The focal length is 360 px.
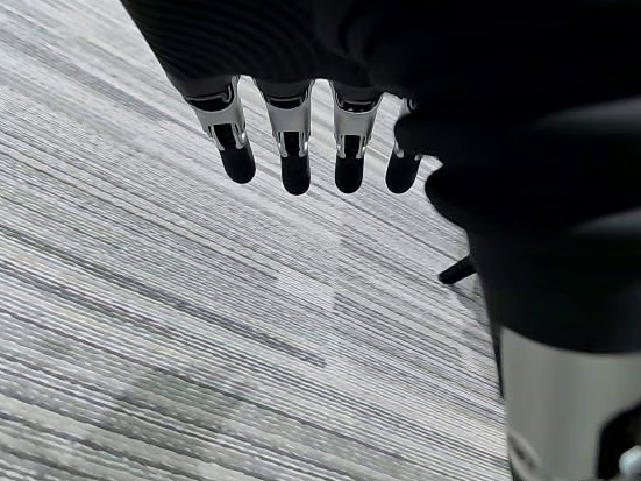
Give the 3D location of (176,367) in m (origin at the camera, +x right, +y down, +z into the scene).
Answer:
(-0.116, 0.102, 0.286)

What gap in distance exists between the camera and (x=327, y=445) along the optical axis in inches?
12.08

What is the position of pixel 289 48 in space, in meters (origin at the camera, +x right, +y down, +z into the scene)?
(-0.007, -0.043, 0.085)

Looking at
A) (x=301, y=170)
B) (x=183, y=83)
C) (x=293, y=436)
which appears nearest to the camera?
(x=183, y=83)

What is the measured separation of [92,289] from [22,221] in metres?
0.086

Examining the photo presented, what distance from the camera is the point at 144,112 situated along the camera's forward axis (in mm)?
513

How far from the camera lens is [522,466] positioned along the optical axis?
7.5 centimetres

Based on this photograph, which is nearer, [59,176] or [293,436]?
[293,436]

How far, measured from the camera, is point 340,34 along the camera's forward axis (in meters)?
0.066

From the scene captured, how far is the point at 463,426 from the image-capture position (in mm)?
411

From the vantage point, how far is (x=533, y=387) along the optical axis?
0.221ft

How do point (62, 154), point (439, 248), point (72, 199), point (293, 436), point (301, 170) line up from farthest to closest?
point (439, 248) → point (62, 154) → point (72, 199) → point (293, 436) → point (301, 170)

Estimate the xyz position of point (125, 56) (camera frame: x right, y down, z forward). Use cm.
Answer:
(-30.7, -28.8, 59.1)

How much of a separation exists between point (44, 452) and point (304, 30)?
26.7 cm

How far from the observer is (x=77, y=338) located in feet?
0.864

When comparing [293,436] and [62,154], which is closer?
[293,436]

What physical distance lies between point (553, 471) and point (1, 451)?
0.272 meters

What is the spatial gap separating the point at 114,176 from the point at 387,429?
392 millimetres

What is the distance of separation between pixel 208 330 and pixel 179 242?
10.8cm

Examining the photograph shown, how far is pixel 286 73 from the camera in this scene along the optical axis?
0.302ft

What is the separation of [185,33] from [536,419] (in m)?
0.110

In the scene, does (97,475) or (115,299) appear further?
(115,299)

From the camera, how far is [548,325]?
0.061 m
